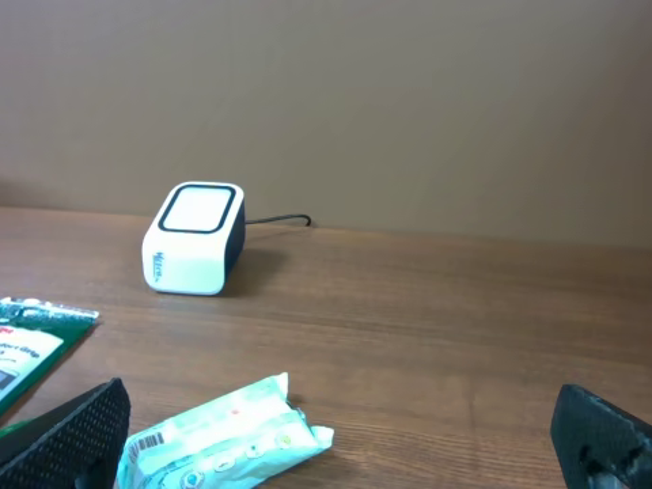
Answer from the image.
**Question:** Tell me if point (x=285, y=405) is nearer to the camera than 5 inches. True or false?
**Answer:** False.

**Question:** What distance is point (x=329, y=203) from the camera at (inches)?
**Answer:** 24.7 inches.

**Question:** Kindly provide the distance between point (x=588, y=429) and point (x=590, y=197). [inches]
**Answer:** 22.9 inches.

